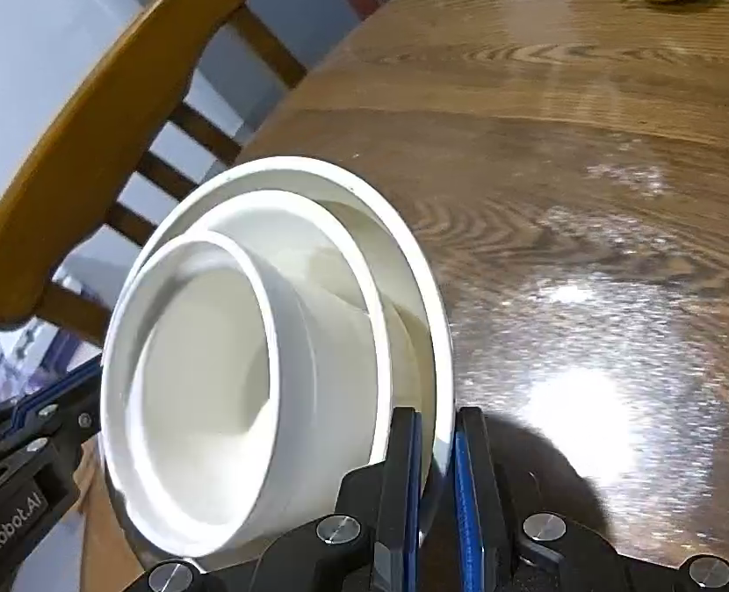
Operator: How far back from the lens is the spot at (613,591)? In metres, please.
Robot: 0.062 metres.
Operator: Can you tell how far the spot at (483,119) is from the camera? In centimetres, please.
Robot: 33.6 centimetres.
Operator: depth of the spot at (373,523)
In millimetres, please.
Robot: 87 millimetres.
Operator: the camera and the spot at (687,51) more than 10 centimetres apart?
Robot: Yes.
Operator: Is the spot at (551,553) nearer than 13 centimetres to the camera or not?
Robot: Yes.
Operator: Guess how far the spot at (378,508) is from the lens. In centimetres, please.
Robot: 9.1 centimetres.
